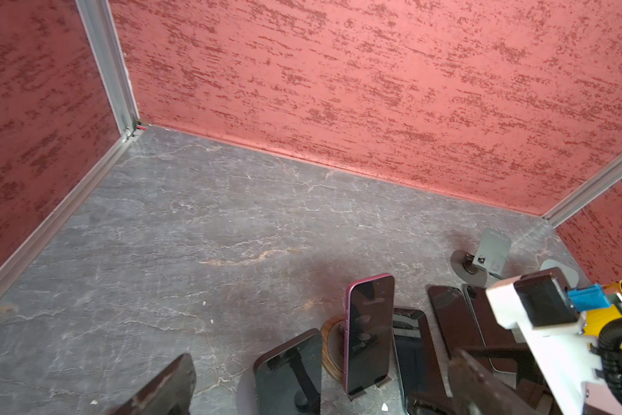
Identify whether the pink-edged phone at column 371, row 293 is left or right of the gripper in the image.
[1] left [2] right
2
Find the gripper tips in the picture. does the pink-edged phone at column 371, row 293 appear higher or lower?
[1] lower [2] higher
2
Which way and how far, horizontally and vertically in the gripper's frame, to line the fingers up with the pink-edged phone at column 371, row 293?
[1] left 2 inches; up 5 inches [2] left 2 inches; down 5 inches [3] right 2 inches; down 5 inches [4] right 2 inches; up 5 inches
3
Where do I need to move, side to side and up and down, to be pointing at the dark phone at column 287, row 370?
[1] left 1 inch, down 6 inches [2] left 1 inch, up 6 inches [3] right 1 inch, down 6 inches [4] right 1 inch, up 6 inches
1
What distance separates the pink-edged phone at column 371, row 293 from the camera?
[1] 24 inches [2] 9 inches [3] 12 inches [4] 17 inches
3
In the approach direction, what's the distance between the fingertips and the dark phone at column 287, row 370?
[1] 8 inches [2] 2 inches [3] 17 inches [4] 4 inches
4
